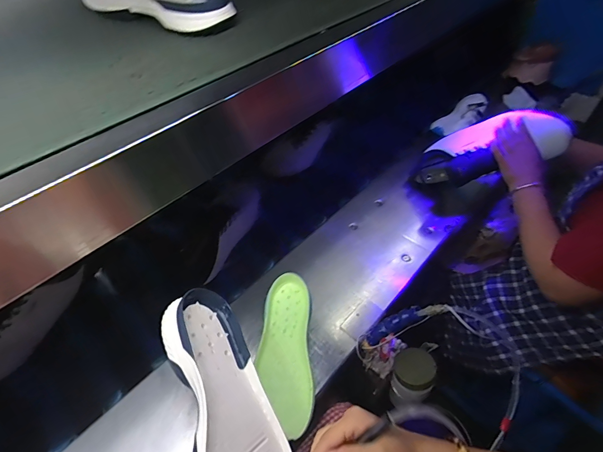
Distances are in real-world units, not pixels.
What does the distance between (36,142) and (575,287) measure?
812 millimetres

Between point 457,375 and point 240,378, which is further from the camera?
point 457,375

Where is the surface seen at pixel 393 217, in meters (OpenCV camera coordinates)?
(0.229, -0.022, 0.901)

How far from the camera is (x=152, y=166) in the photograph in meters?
0.735

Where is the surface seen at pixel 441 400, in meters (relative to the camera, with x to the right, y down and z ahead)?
(0.491, 0.611, 1.268)

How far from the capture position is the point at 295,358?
2.054 feet

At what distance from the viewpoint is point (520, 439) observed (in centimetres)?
90.8

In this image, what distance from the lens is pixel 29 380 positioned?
658 millimetres

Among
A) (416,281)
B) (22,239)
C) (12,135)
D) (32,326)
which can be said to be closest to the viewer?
(12,135)

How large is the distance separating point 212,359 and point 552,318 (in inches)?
27.88

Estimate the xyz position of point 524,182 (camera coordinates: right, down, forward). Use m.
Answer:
(0.504, -0.099, 0.818)

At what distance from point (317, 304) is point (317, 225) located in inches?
10.04

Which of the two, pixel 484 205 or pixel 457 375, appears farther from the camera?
pixel 457 375

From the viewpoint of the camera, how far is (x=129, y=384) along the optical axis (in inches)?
25.91

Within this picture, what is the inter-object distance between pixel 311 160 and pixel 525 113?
0.570 metres

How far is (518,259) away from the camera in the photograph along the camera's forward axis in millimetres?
852

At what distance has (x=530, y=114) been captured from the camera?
2.458 ft

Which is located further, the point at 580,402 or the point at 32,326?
the point at 580,402

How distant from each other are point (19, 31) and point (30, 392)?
62.2 cm

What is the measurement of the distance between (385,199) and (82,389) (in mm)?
770

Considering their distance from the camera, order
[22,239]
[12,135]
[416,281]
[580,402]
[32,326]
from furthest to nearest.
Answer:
[416,281], [580,402], [32,326], [22,239], [12,135]

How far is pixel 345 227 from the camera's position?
0.875 metres

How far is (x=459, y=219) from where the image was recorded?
86.7 centimetres
